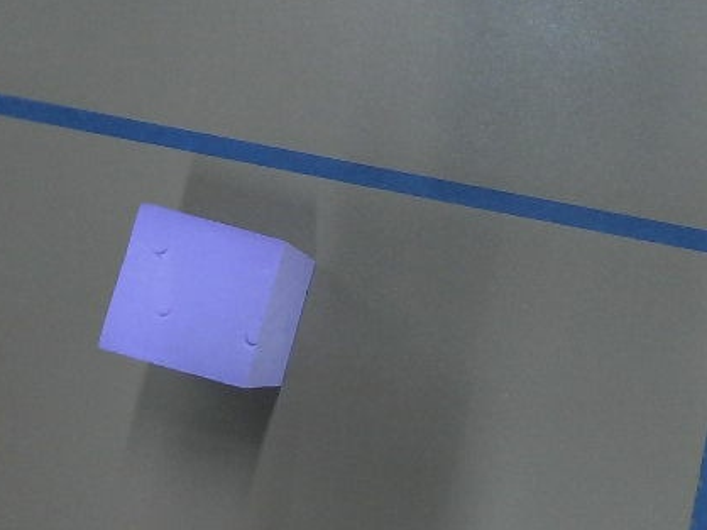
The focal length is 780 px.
the purple block, width
Round it.
Answer: approximately 0.08 m
Checking: how far is the purple block from my camera right now? Round it.
Answer: approximately 0.31 m
